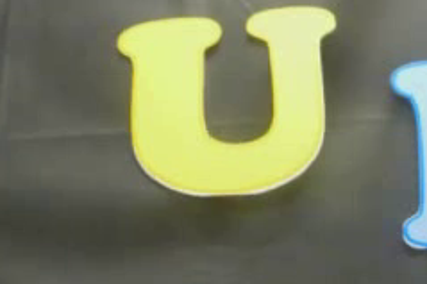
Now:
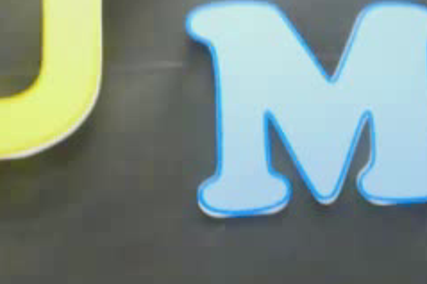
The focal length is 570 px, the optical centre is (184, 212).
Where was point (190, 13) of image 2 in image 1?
[393, 71]
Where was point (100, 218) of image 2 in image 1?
[325, 247]
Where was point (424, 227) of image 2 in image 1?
out of view
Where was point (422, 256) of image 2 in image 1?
out of view
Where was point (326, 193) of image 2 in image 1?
out of view
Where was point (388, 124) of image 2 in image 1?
out of view
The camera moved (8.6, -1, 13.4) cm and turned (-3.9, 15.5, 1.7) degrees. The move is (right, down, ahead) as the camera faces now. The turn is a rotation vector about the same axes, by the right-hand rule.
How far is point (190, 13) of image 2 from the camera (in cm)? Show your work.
Match in image 1: (393, 71)
Lens distortion: too large to triangulate
Estimated depth ≈ 74.7 cm
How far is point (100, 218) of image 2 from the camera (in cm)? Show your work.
Match in image 1: (325, 247)
Lens distortion: too large to triangulate
Estimated depth ≈ 71.6 cm
